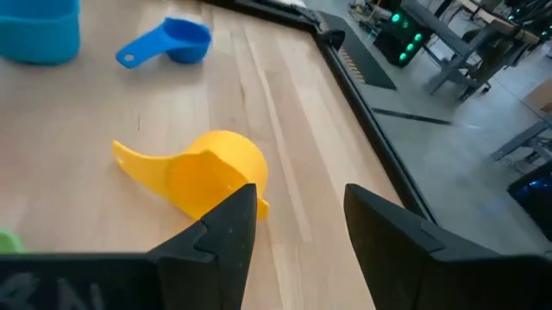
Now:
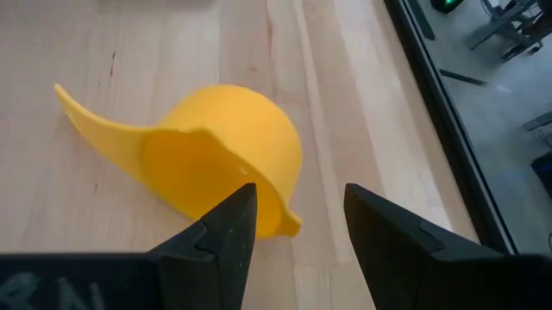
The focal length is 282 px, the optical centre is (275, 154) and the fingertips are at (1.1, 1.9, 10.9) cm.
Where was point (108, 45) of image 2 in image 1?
[135, 111]
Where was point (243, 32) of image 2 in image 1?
[224, 96]
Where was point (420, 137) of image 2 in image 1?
[364, 160]
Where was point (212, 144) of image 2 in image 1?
[214, 160]
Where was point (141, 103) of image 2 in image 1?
[160, 147]
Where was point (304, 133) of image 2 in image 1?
[272, 159]
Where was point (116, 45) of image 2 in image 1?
[140, 111]
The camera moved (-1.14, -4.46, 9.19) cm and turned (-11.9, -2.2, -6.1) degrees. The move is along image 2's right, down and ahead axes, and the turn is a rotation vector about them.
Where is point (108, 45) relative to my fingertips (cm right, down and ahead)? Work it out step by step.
Same point in image 1: (135, 111)
Lens distortion: small
Without the rotation = (135, 111) rotated by (11.9, 2.2, 6.1) degrees = (149, 35)
Parallax in x = 149 - 108 = 41 px
Pixels from centre = 149 - 275 = -126 px
Depth = (focal length * move right - pixels from centre * move ahead) / parallax = (282 * (-1.14) - (-126) * 9.19) / 41 = (-321.48 - (-1157.94)) / 41 = 836.46 / 41 = 20.4 cm
Right of the camera: about -12.2 cm
Down from the camera: about -8.1 cm
From the fingertips = (right, down, depth) - fingertips = (-12.2, -8.1, 20.4) - (1.1, 1.9, 10.9) = (-13.3, -10.0, 9.5) cm
If I closed now, would that point be between the fingertips? no
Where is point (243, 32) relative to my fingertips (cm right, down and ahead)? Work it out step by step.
Same point in image 1: (224, 96)
Lens distortion: small
Without the rotation = (224, 96) rotated by (11.9, 2.2, 6.1) degrees = (242, 27)
Parallax in y = 27 - 32 = -5 px, too small to triangulate
Estimated depth: about 26.4 cm
Right of the camera: about -3.0 cm
Down from the camera: about -11.6 cm
From the fingertips = (right, down, depth) - fingertips = (-3.0, -11.6, 26.4) - (1.1, 1.9, 10.9) = (-4.1, -13.5, 15.5) cm
If I closed now, would that point be between the fingertips? no
